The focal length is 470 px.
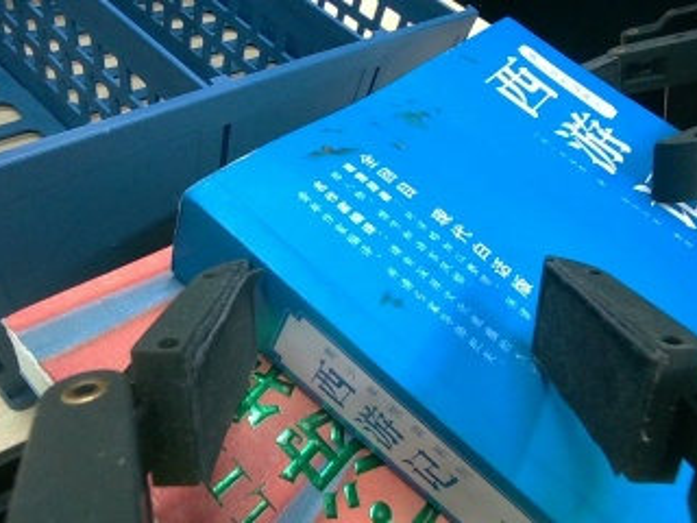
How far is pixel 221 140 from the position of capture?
0.152 m

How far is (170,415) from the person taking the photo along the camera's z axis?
63 mm

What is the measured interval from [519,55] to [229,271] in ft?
0.528

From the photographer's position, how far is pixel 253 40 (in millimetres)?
241

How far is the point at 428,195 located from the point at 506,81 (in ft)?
0.284

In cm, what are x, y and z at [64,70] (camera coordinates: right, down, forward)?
(-12.3, -8.2, 20.3)

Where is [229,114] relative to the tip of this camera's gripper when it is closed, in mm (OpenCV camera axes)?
(-47, -53, 33)

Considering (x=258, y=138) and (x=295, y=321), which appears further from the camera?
(x=258, y=138)

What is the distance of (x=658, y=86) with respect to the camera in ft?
0.686

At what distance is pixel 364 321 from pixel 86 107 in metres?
0.187

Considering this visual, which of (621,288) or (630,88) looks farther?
(630,88)

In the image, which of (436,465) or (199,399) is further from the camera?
(436,465)

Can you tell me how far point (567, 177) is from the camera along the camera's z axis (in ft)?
0.486

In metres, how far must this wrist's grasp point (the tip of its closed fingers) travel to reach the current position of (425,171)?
0.034

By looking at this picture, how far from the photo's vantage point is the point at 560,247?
0.397ft

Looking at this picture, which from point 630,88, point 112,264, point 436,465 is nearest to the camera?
point 436,465

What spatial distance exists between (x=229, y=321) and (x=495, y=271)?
0.197 feet

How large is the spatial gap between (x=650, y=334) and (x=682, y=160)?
0.117m

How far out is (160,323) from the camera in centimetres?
7.1

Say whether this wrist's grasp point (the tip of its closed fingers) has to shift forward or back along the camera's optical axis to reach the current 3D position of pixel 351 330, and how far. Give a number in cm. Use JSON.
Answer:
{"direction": "back", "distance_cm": 2.7}

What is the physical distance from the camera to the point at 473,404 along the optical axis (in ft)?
0.280

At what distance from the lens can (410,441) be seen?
3.47 inches

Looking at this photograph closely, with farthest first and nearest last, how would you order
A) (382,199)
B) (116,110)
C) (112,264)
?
(116,110) > (112,264) > (382,199)

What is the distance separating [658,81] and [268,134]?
0.175 m

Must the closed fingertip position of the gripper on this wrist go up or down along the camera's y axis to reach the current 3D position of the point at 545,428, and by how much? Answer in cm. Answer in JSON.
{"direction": "down", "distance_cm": 2.3}

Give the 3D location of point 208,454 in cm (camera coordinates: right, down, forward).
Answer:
(-2.1, 2.8, 7.0)

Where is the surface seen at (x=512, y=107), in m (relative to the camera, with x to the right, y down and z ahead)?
(0.058, -0.054, 0.166)
